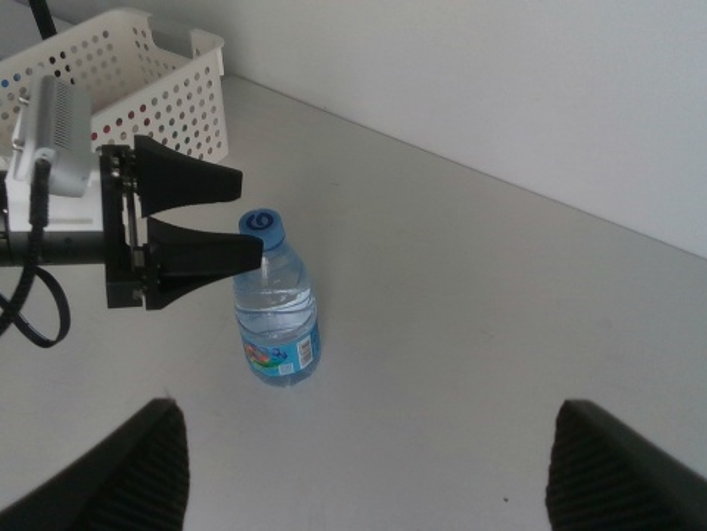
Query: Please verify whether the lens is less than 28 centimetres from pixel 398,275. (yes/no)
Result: no
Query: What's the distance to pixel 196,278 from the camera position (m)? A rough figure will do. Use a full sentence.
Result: The range from the camera to pixel 196,278 is 0.40 metres.
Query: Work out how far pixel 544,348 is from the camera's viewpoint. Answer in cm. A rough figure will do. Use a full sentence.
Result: Pixel 544,348 sits 60 centimetres from the camera.
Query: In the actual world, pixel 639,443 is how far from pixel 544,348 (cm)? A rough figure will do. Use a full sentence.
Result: The direct distance between pixel 639,443 and pixel 544,348 works out to 52 centimetres.
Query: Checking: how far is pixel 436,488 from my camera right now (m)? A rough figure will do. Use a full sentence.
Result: Pixel 436,488 appears at a camera distance of 0.50 metres.
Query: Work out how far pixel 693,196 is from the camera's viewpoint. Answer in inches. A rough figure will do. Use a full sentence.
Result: The range from the camera to pixel 693,196 is 25 inches.
